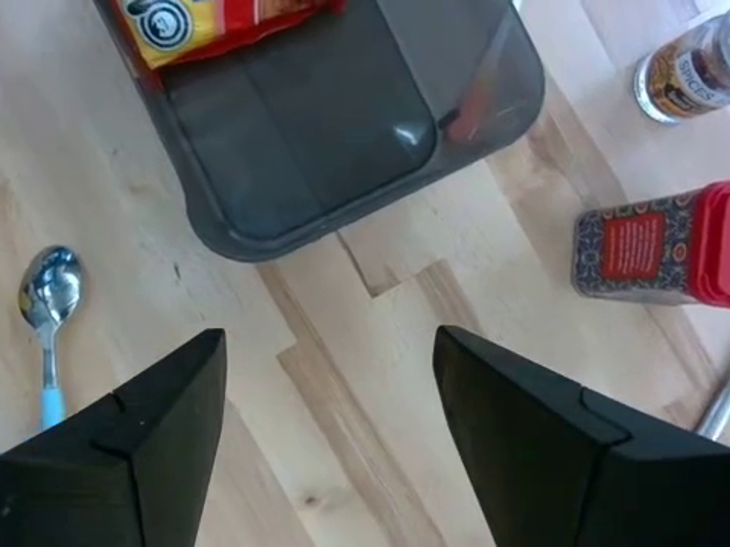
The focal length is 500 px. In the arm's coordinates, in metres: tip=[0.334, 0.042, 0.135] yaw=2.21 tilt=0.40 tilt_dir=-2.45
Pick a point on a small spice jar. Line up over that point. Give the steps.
Small spice jar: at (710, 69)
Spot straight below the gripper: (320, 318)
Offset right in the image ≈ 0.176 m
Offset up in the image ≈ 0.116 m
Image right, in the arm's axes = (cos(yaw), sin(yaw)) = (cos(2.21), sin(2.21)) = (-0.597, 0.803)
Image up, in the arm's axes = (-sin(yaw), cos(yaw)) = (-0.803, -0.597)
Move = offset right × image right + offset up × image up = 0.176 × (-0.597, 0.803) + 0.116 × (-0.803, -0.597) = (-0.198, 0.072) m
Goal = tip + move = (0.334, 0.042) + (-0.198, 0.072) = (0.136, 0.114) m
Length of the move = √((-0.198)² + 0.072²) = 0.211 m
Lined up to begin with (within 0.02 m)? 0.211 ≥ 0.02, so no
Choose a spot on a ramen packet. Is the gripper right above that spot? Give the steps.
Ramen packet: at (186, 31)
Spot straight below the gripper: (320, 318)
Offset right in the image ≈ -0.063 m
Offset up in the image ≈ 0.130 m
Image right, in the arm's axes = (cos(yaw), sin(yaw)) = (cos(2.21), sin(2.21)) = (-0.597, 0.803)
Image up, in the arm's axes = (-sin(yaw), cos(yaw)) = (-0.803, -0.597)
Move = offset right × image right + offset up × image up = -0.063 × (-0.597, 0.803) + 0.130 × (-0.803, -0.597) = (-0.067, -0.128) m
Goal = tip + move = (0.334, 0.042) + (-0.067, -0.128) = (0.267, -0.086) m
Length of the move = √((-0.067)² + (-0.128)²) = 0.144 m
Lined up (within 0.02 m)? 0.144 ≥ 0.02, so no
